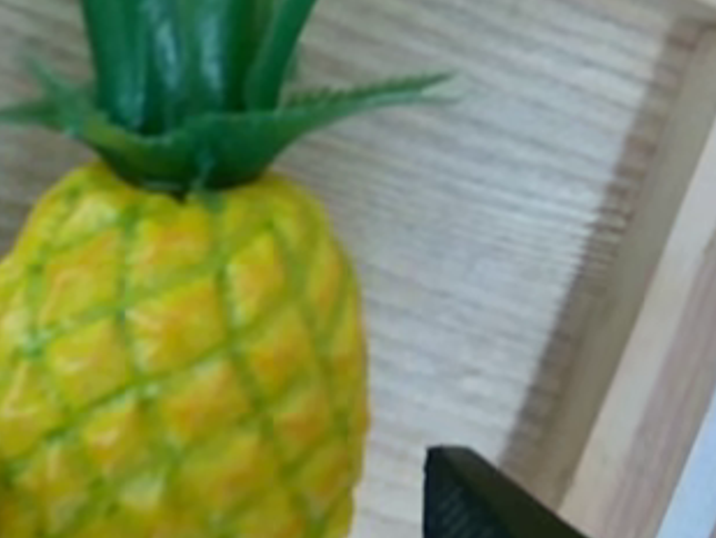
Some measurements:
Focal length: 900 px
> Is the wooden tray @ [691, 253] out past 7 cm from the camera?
Yes
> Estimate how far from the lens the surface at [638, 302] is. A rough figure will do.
About 6 in
